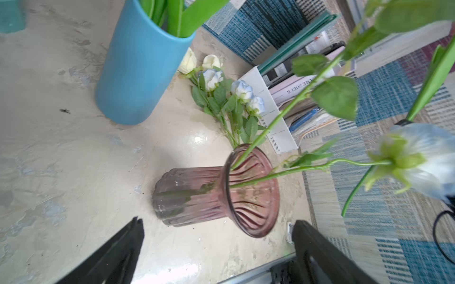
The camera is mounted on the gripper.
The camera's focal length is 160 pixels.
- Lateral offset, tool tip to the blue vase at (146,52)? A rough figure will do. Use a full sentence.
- I need to move sideways to line up with the blue vase at (146,52), and the move is 8cm left.
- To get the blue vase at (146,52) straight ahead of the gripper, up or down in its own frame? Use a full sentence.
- For pointing at the blue vase at (146,52), the required vertical shift in the gripper's own frame is up.
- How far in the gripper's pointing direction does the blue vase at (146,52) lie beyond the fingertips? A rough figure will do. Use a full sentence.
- Ignoring sideways offset, the blue vase at (146,52) is ahead of the fingertips along the tool axis by 13cm.
